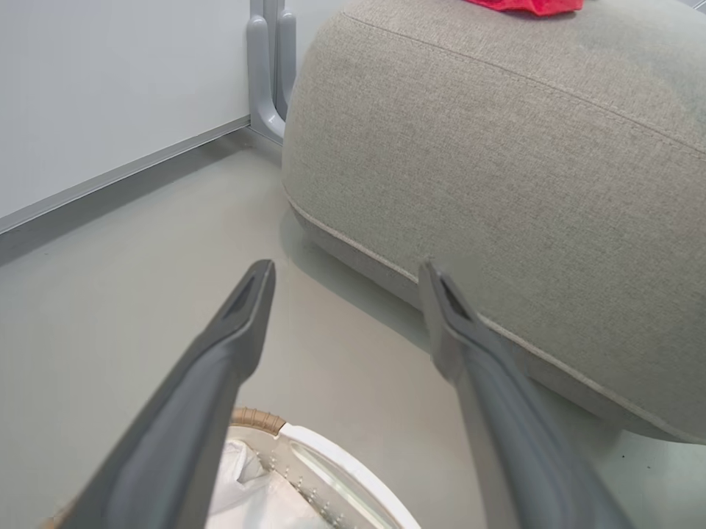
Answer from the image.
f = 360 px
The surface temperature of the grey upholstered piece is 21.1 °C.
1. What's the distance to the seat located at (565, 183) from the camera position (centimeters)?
26.6
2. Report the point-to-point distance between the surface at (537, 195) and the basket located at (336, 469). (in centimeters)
24.1
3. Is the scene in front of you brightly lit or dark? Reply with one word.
Bright
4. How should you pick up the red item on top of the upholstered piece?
Pinch a fold gently and lift.
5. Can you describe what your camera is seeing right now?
My two grey gripper fingers are open over a pale floor, with a rounded grey upholstered piece bearing something red on top, a light panel to the left, and a basket with a white lining or contents below.
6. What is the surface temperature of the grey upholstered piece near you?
Its surface temperature is 21.1 °C.
